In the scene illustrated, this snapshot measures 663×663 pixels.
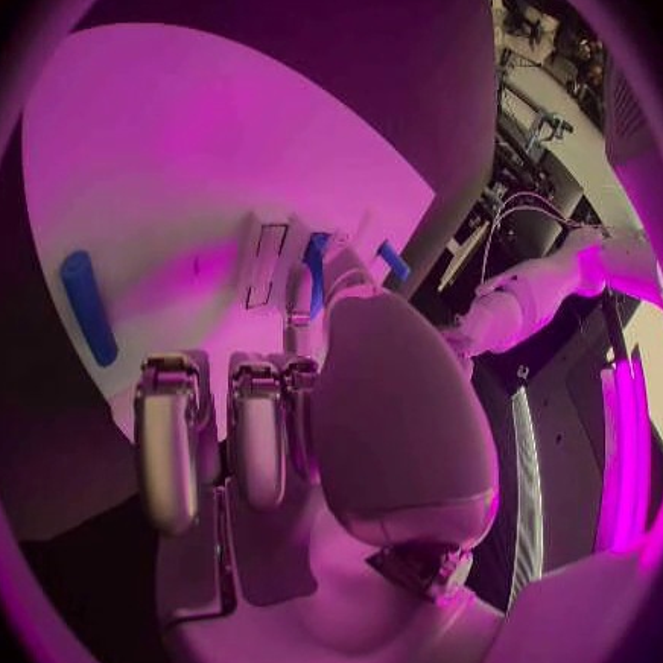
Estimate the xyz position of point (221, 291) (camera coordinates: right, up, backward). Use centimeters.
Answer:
(-7.5, 2.2, -12.6)

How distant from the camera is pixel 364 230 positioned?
19.5 centimetres

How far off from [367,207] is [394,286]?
27.3 cm

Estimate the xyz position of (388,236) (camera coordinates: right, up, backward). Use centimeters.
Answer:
(7.3, 9.7, -24.3)

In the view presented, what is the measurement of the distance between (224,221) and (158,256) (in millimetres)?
39

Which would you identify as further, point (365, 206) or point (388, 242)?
point (388, 242)

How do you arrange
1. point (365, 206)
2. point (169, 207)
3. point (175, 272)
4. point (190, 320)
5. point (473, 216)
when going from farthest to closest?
point (473, 216) → point (365, 206) → point (190, 320) → point (175, 272) → point (169, 207)

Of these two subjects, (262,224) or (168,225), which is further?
(262,224)

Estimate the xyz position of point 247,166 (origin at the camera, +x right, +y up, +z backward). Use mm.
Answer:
(-43, 67, -86)

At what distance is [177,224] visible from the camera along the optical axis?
7.8 centimetres

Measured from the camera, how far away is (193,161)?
0.066 m

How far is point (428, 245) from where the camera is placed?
1.358 feet

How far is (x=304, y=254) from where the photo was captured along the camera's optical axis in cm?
13.6

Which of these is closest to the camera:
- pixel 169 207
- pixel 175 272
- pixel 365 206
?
pixel 169 207

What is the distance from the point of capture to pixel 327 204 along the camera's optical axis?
143mm

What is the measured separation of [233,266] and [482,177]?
0.609 metres

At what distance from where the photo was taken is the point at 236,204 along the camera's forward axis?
0.314 ft

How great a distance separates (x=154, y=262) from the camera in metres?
0.079

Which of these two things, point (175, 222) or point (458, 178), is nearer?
point (175, 222)

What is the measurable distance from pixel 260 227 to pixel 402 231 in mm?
223

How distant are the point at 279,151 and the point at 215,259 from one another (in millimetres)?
62

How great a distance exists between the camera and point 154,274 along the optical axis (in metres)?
0.082

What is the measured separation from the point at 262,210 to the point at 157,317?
83mm
